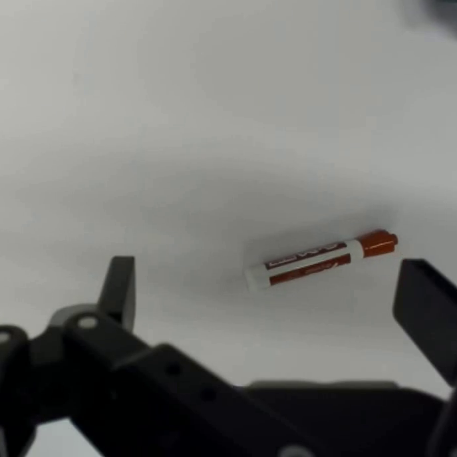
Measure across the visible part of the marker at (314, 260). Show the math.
Real size ≈ 12.1 cm
Edges: (246, 280), (397, 237)
Apparent size = sqrt((397 - 246)^2 + (280 - 237)^2) = 157 px
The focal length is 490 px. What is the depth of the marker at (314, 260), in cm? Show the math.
Distance = focal length * real size / apparent size = 490 * 12.1 / 157 = 37.8 cm
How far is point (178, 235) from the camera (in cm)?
37.3
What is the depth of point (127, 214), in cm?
36.2
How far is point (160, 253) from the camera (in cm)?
37.7
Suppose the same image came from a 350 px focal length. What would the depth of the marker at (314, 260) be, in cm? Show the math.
Distance = focal length * real size / apparent size = 350 * 12.1 / 157 = 27.0 cm
